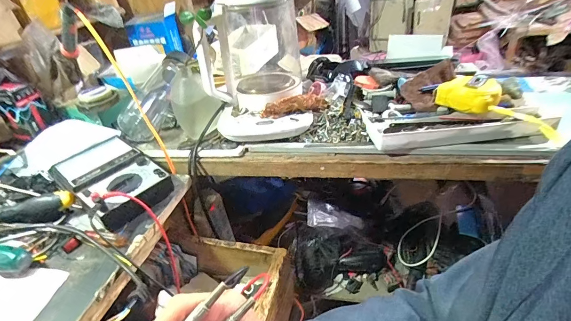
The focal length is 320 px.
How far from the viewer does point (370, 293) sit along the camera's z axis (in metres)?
0.719

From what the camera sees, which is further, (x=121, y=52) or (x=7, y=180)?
(x=121, y=52)

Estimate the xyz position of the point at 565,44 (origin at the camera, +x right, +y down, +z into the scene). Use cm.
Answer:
(160.2, -66.1, 183.5)

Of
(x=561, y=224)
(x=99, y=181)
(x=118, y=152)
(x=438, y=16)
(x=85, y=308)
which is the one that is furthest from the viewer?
(x=438, y=16)

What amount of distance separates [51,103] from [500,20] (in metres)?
2.608

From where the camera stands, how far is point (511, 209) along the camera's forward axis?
26.68 inches

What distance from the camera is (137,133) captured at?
0.605 metres

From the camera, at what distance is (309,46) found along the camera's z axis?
1999 mm

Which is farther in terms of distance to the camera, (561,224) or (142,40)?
(142,40)

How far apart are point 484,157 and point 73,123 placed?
674 mm

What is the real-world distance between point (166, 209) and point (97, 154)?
0.584ft

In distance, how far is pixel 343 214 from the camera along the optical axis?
0.809 m

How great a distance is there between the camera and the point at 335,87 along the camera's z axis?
1.909 ft

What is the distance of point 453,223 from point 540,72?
190.3 cm

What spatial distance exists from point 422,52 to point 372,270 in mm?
533

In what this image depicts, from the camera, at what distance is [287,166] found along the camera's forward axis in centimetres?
52.2

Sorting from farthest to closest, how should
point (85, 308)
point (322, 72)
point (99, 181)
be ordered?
1. point (322, 72)
2. point (99, 181)
3. point (85, 308)

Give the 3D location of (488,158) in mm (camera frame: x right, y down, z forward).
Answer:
(287, -2, 454)

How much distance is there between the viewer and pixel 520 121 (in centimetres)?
46.1

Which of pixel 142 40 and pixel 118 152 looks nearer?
pixel 118 152

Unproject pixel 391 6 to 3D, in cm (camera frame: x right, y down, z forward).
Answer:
(82.6, -120.2, 251.0)

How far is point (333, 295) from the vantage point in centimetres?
74.0

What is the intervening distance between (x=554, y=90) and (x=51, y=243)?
2256mm
